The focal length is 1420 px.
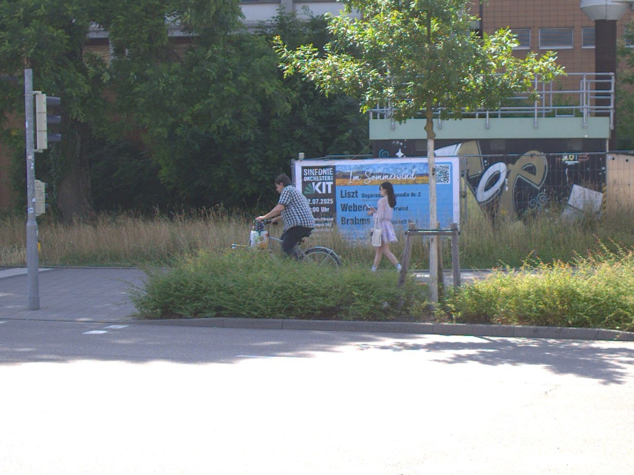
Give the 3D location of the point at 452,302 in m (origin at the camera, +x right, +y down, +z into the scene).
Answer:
(1.76, 0.84, 18.43)

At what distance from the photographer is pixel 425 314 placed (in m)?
18.0

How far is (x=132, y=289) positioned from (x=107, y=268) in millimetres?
4018

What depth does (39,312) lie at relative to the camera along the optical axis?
66.9 ft

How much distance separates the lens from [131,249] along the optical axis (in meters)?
27.9

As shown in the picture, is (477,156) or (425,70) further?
(477,156)

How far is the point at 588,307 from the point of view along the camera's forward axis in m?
16.8

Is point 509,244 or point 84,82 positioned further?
point 84,82

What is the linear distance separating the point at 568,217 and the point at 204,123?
844cm

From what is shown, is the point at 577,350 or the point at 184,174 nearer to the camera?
the point at 577,350

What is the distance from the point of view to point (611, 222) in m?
27.1

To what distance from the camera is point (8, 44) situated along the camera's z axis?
28.4 m

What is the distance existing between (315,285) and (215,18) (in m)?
13.6

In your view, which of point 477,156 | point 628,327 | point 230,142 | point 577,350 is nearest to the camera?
point 577,350

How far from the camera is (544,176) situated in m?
28.0

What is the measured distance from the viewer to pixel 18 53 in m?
28.1

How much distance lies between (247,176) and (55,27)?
29.6ft

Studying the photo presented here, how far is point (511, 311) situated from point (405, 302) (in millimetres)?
1526

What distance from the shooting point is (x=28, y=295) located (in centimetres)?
2253

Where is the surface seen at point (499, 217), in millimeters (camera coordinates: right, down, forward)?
(3412, -371, 26558)

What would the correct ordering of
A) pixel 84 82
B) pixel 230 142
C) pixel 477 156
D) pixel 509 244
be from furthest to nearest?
pixel 230 142 > pixel 84 82 > pixel 477 156 > pixel 509 244

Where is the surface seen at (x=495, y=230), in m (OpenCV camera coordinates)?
(3.27, -0.13, 26.09)

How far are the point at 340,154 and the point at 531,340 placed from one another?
51.1ft
